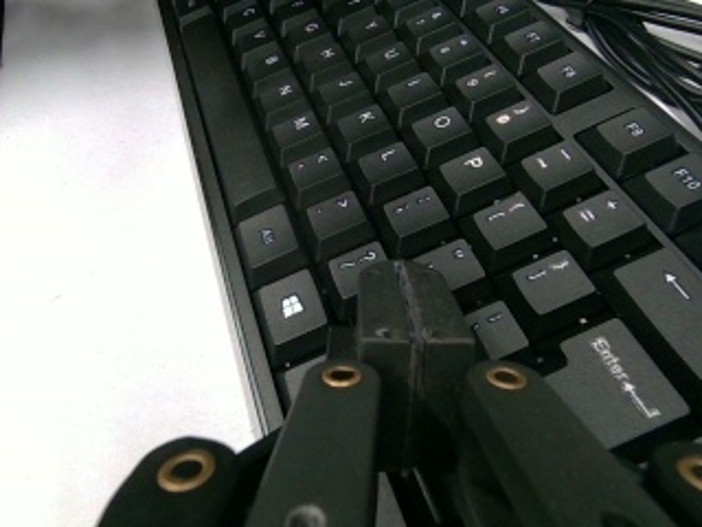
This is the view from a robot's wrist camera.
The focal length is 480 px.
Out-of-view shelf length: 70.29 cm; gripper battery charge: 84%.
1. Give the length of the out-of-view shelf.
The out-of-view shelf is 70.29 cm long.
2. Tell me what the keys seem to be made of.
The keys seem to be made of plastic.
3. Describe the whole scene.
A black keyboard with white lettering lies at an angle on a white surface. The dark jaws of a gripper reach in from the bottom edge, over the keys. Some black cables are bunched in the top right corner.
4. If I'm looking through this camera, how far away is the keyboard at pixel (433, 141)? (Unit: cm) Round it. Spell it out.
Fourteen centimetres.
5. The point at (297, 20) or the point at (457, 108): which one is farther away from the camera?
The point at (297, 20).
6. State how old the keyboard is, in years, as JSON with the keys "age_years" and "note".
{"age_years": null, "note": "The keyboard's age can't be told from the photo."}
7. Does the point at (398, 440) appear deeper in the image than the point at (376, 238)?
No.
